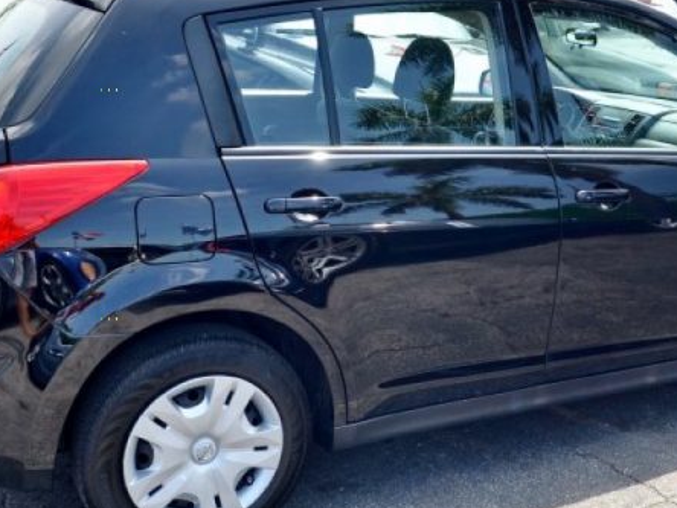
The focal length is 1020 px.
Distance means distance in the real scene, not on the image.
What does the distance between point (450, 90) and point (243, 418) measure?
4.06ft

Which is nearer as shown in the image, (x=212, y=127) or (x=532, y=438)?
(x=212, y=127)

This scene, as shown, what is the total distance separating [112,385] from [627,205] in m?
1.80

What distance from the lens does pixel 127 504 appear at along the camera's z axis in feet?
9.68

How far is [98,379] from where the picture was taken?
9.44 feet

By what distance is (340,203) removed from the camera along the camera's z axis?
9.86 ft

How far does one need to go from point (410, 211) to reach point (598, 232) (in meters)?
0.73

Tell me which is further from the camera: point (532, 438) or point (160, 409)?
point (532, 438)

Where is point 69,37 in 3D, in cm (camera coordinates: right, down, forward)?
(-76, -61, 295)

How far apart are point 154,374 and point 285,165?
69 cm

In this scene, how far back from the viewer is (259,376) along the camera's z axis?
9.86 ft

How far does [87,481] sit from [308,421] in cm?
68

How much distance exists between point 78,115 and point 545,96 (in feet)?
4.97

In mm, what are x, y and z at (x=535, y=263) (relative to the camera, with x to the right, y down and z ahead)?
(650, 30, 3334)

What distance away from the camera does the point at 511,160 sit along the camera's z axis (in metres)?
3.29

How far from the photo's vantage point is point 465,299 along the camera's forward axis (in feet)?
10.7

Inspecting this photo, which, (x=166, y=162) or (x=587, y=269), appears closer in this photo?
(x=166, y=162)

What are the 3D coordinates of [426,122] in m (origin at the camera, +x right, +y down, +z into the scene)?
(0.28, -0.42, 3.25)

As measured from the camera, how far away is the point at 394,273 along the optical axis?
311 centimetres

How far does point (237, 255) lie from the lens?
2.89 metres

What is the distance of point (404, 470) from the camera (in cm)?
364
